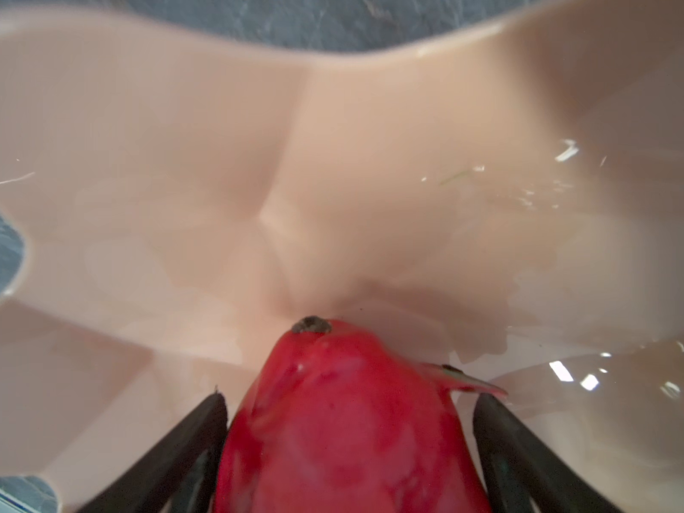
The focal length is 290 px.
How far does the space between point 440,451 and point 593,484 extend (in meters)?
0.124

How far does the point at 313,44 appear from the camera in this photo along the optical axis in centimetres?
8.8

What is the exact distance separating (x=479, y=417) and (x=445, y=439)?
22 mm

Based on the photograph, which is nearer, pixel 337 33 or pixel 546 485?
pixel 546 485

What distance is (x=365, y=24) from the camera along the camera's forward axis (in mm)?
85

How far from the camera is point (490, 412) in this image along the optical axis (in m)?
0.085

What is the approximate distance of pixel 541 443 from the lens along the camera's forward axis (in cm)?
7.2

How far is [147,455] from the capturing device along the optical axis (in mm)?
69

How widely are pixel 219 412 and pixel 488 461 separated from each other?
8.2cm

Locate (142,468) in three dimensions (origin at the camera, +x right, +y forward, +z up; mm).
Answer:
(-44, 65, -43)

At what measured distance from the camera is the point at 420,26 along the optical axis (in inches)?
3.28

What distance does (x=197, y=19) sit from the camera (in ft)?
0.288

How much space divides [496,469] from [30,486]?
0.302 metres

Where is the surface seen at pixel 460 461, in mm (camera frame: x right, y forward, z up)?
(31, 76, -50)

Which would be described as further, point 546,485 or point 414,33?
point 414,33

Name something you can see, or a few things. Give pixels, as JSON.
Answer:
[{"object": "peach wavy plate", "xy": [200, 178]}]

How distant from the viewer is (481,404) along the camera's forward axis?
0.089 m
